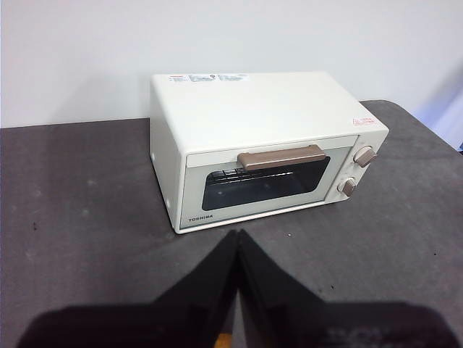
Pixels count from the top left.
**Question:** The cream-white oven — how far ahead of the fingertips along the approach axis? Round it.
**Answer:** roughly 34 cm

**Question:** The handle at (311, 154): how far in front of the fingers, along the direction the hand points? Round it.
**Answer:** roughly 36 cm

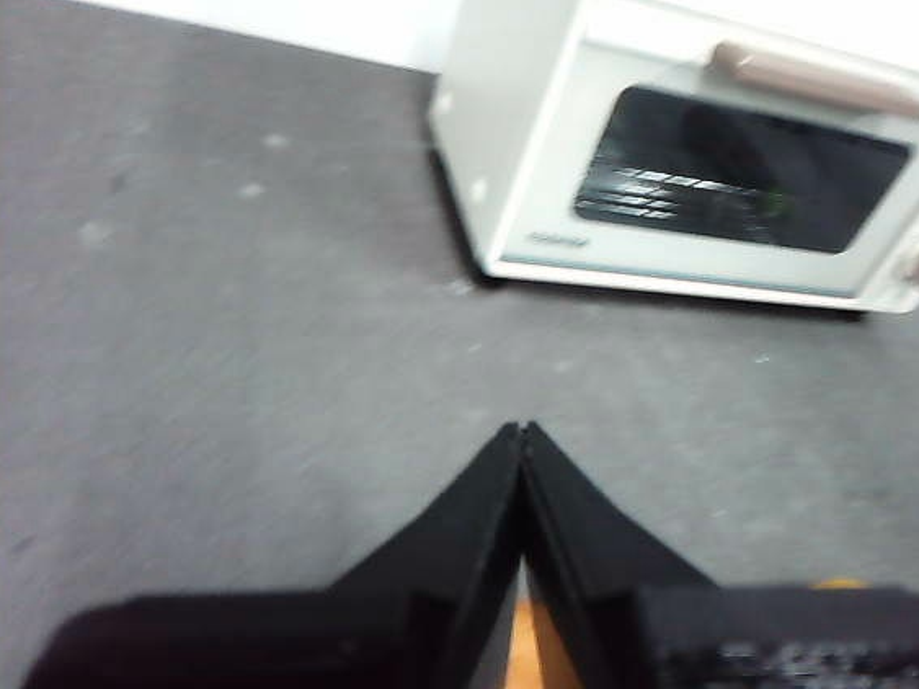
**Question:** The handle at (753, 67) — how far ahead of the fingertips along the approach axis? Round it.
**Answer:** roughly 28 cm

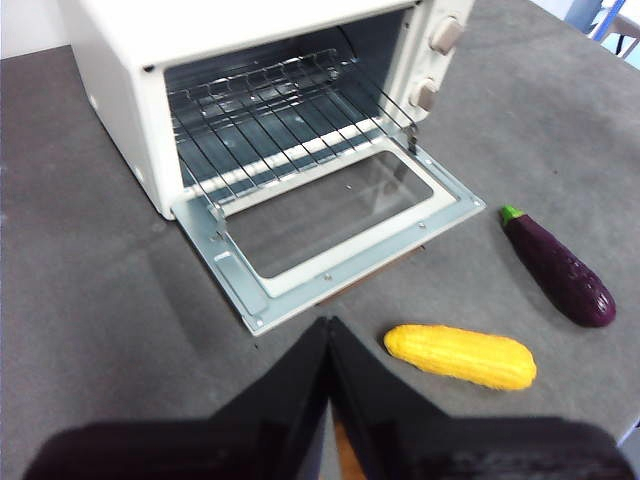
**Question:** The yellow corn cob — how far ahead of the fingertips along the approach axis? Round it.
**Answer:** roughly 23 cm

